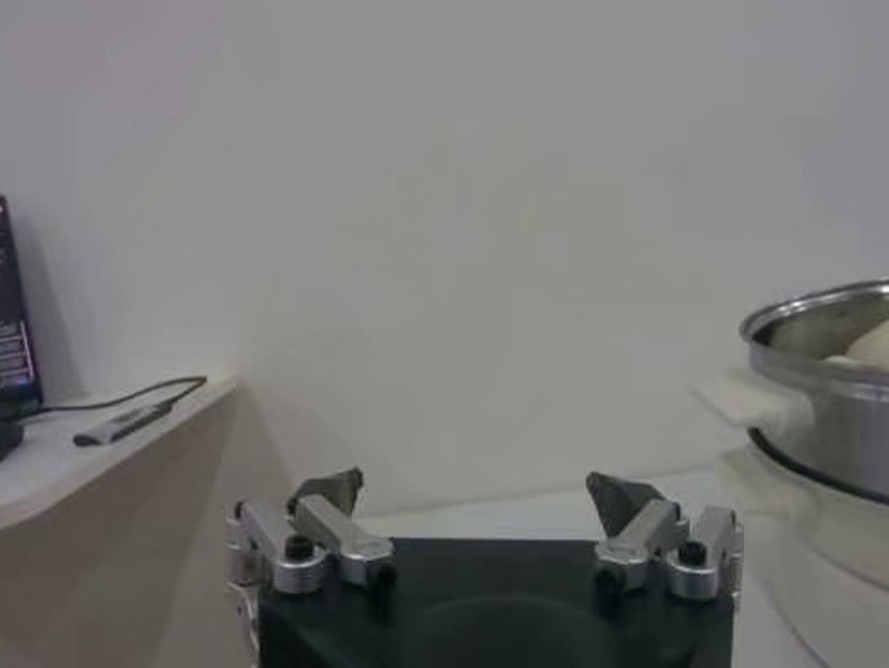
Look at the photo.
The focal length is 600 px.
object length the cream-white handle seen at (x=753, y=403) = 75 mm
